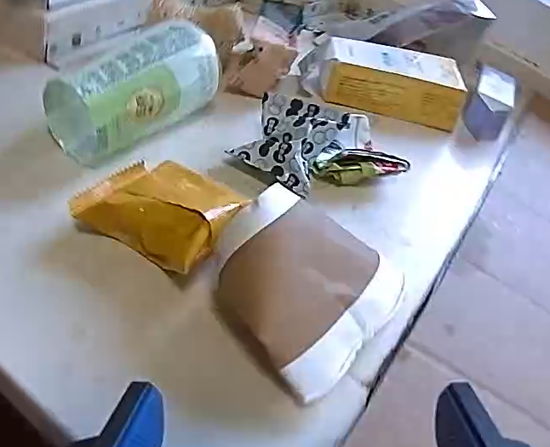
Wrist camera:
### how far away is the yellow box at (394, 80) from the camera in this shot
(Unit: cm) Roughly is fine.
40 cm

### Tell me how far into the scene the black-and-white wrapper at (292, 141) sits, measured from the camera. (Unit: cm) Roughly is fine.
32 cm

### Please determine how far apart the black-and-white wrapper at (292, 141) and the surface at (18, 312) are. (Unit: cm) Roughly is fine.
19 cm

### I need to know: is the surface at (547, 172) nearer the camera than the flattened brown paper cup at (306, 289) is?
no

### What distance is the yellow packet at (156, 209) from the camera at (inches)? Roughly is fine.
10 in

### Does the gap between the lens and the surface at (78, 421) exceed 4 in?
yes

